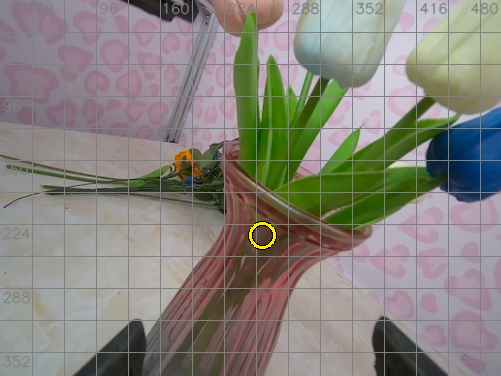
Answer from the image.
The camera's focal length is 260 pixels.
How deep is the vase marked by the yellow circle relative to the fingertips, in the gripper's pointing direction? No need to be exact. ~4 centimetres
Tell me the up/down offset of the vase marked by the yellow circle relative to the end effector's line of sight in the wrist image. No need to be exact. 1 centimetre up
